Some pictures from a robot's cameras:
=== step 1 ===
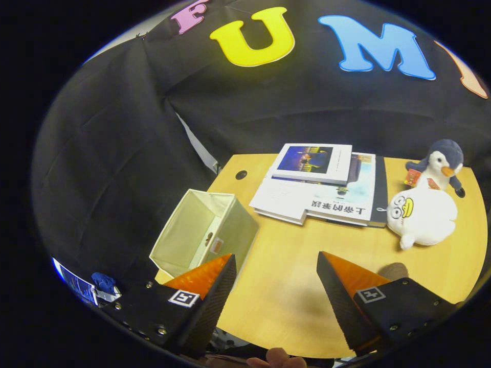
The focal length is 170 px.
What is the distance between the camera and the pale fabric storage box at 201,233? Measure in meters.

Around 0.565 metres.

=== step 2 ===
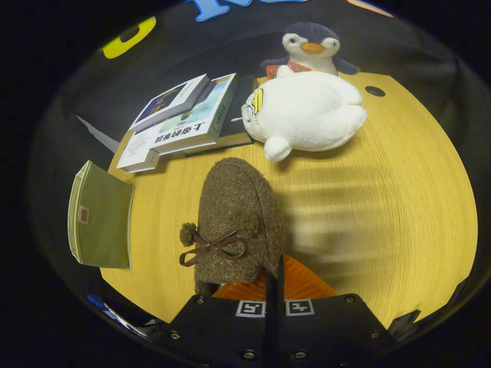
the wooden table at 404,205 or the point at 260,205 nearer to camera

The point at 260,205.

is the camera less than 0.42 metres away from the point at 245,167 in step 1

No.

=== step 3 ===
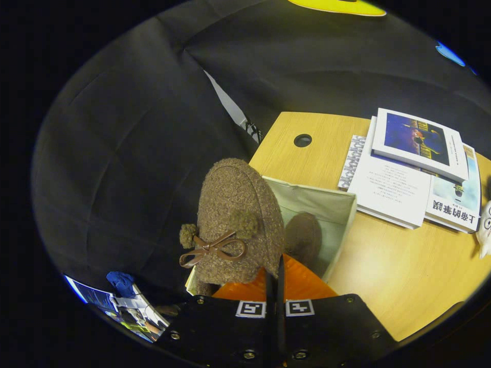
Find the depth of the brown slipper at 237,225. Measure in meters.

Around 0.114 metres.

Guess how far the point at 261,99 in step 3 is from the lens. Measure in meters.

Around 0.660 metres.

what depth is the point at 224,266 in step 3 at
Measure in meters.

Around 0.103 metres.

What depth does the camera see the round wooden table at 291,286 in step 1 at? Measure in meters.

Around 0.322 metres.

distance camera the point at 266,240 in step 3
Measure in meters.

Around 0.111 metres.

